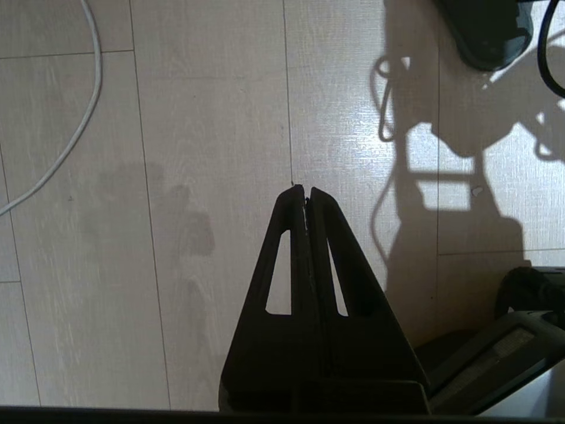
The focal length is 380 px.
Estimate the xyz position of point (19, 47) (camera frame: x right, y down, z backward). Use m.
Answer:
(-0.343, -0.215, -0.486)

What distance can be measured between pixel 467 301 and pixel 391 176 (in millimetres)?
212

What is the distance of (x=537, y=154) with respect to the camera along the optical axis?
1.695 ft

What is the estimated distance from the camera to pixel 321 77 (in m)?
0.499

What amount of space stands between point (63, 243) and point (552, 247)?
0.683 meters

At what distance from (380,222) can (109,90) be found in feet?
1.321

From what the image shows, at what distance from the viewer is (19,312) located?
0.544 m

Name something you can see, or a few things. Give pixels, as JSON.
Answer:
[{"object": "white cable", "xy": [74, 141]}]

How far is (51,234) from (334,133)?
1.364ft

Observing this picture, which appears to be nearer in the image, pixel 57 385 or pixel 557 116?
pixel 557 116

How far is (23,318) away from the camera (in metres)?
0.546

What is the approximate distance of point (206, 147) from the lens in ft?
1.672

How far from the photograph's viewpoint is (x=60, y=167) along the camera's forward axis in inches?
20.08

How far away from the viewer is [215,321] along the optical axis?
544 mm

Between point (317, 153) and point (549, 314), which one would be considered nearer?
point (549, 314)

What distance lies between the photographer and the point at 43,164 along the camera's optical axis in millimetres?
509

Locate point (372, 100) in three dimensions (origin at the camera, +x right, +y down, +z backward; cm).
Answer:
(11.7, -14.6, -50.4)

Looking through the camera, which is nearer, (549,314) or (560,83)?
(549,314)
